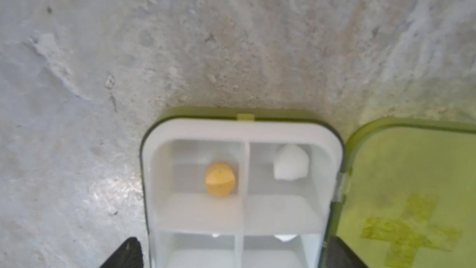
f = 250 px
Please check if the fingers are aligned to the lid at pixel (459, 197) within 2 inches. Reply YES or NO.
NO
